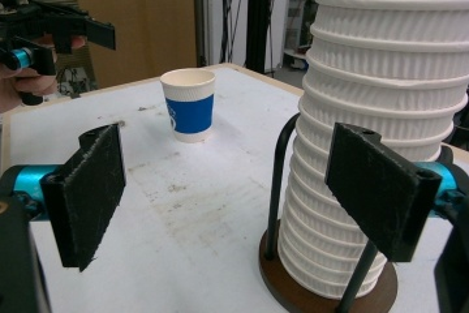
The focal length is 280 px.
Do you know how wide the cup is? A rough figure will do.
6 cm
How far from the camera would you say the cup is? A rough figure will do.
38 cm
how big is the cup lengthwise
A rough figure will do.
12 cm
